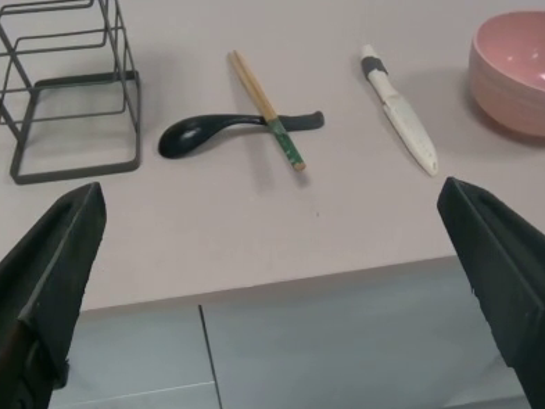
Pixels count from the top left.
The depth of the rack at 43,45 is 53.0 centimeters.
The scene depth at the surface at 233,244 is 35.0 centimeters.
Seen from the camera, the surface at 128,201 lies at a depth of 37.3 centimeters.
